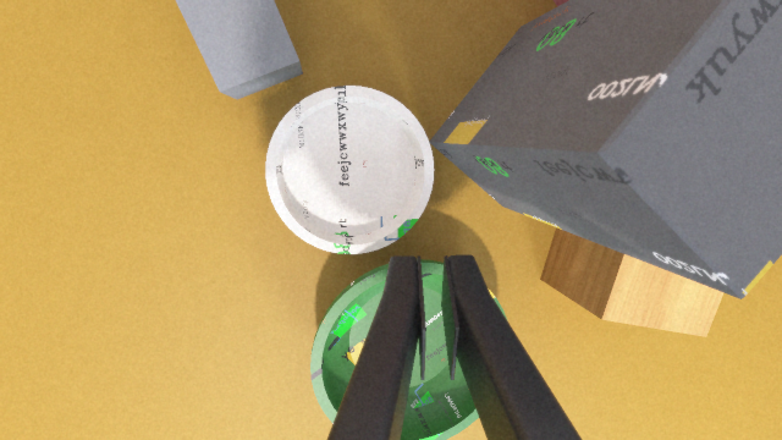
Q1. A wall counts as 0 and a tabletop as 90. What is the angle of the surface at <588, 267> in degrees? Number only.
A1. 0

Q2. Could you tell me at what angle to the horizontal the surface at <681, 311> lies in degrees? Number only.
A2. 0

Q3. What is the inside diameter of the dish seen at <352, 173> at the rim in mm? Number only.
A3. 60

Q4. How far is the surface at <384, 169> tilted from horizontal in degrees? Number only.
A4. 0

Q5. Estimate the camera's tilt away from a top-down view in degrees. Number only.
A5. 16

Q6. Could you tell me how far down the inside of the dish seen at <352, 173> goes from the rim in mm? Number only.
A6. 10

